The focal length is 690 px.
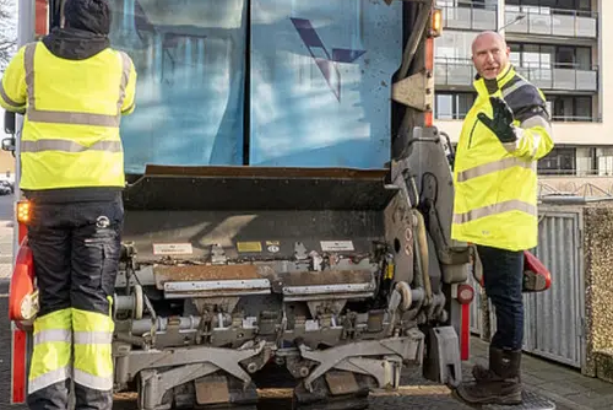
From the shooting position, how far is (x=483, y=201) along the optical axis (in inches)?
148

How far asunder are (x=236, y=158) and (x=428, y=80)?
1.32m

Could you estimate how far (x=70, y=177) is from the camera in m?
3.20

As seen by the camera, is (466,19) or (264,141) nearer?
(264,141)

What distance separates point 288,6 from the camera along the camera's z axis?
4280mm

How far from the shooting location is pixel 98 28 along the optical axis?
3323 millimetres

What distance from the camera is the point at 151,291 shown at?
3.96m

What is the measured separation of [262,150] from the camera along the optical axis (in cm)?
433

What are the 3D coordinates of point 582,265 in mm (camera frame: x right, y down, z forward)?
(2092, 457, 5338)

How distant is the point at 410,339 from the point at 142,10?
2.46 m

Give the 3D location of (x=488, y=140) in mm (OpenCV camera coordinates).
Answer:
(981, -348, 3753)

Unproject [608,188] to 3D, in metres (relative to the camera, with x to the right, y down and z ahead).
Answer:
(14.89, -0.83, 34.57)

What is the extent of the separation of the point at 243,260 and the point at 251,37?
4.50ft

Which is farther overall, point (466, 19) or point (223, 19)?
point (466, 19)

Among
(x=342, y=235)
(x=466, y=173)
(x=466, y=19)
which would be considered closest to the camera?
(x=466, y=173)

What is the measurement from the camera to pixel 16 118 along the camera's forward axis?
4.04 meters

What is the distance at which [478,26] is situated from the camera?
33909mm

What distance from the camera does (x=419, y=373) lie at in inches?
210

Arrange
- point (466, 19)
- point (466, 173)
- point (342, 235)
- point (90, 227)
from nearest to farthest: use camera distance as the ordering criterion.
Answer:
point (90, 227) < point (466, 173) < point (342, 235) < point (466, 19)

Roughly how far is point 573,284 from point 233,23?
10.8 ft

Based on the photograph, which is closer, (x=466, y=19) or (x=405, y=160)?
(x=405, y=160)

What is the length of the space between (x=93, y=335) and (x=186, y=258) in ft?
3.38

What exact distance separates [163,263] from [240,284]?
511 millimetres
